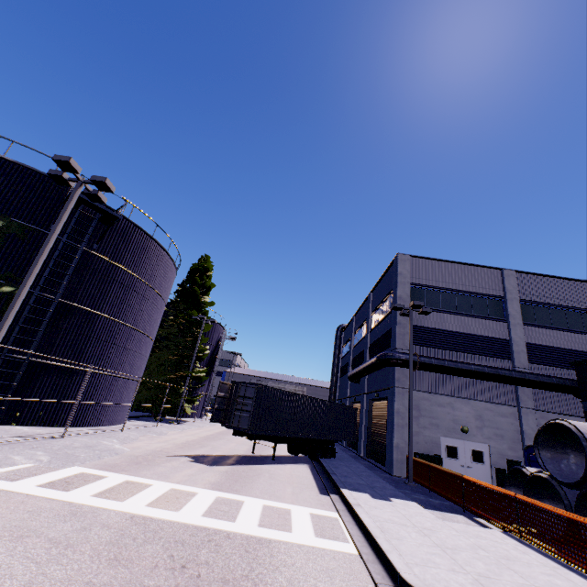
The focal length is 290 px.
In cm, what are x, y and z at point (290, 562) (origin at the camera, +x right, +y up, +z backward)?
(-6, -518, -565)

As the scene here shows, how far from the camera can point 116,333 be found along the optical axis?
712 inches

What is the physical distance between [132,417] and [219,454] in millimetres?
13694

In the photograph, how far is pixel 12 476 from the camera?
7.67 m

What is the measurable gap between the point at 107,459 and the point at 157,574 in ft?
26.3

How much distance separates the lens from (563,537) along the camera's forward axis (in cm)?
748

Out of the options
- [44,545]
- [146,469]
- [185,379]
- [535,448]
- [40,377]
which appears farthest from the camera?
[185,379]

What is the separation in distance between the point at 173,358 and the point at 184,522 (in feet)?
79.2

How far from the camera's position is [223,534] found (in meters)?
6.38

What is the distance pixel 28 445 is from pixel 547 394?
90.7 feet

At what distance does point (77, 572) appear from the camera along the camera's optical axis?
4.33m

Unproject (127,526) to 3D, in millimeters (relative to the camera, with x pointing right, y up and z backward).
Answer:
(-3380, -4766, -5992)

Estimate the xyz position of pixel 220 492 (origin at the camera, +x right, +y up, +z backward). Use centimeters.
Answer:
(-228, -625, -920)

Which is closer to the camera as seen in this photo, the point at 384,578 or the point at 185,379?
the point at 384,578

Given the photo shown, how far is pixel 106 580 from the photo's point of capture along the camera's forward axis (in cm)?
428

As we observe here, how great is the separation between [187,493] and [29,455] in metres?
5.42

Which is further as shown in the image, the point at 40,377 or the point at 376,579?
the point at 40,377

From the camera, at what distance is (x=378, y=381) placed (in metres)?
23.5

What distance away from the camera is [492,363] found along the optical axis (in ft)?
65.6

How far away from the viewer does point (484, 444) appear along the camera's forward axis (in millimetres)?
18234

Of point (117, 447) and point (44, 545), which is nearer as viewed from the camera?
point (44, 545)

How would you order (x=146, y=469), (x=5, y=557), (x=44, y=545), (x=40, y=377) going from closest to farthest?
1. (x=5, y=557)
2. (x=44, y=545)
3. (x=146, y=469)
4. (x=40, y=377)

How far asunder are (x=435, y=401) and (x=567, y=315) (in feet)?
40.9
